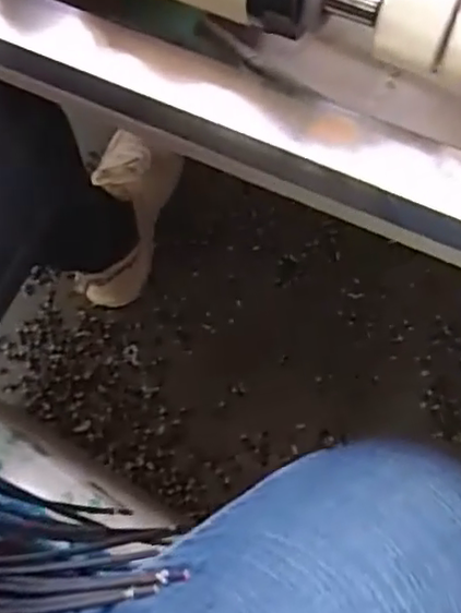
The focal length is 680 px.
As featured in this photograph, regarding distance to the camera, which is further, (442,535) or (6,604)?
(6,604)

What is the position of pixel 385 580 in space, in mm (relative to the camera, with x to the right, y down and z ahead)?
(63, 108, 296)

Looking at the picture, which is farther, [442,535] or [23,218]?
[23,218]

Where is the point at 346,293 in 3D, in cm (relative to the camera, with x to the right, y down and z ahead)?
(15.2, -1.9, 89.1)

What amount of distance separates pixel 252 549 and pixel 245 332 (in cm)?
58.0

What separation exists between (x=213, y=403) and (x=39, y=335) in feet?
0.82

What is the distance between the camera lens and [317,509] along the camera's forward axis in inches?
12.85

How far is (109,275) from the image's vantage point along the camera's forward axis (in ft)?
2.85

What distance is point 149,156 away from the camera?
872 millimetres

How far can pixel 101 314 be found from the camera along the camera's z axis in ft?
3.05

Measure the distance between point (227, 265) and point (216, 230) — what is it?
0.05 meters

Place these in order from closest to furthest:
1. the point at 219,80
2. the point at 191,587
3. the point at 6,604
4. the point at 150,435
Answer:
the point at 219,80 < the point at 191,587 < the point at 6,604 < the point at 150,435

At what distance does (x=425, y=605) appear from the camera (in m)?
0.29

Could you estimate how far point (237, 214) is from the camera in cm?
93.4

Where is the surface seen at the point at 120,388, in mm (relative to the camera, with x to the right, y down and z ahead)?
(-136, 98, 900)

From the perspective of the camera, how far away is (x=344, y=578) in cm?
30.1

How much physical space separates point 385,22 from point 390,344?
702 mm

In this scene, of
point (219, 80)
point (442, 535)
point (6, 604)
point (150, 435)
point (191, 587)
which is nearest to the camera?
point (219, 80)

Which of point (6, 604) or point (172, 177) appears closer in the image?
point (6, 604)

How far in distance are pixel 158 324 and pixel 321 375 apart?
221 millimetres

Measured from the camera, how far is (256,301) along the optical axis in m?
0.91

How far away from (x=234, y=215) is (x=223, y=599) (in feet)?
2.17

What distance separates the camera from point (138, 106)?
0.822ft
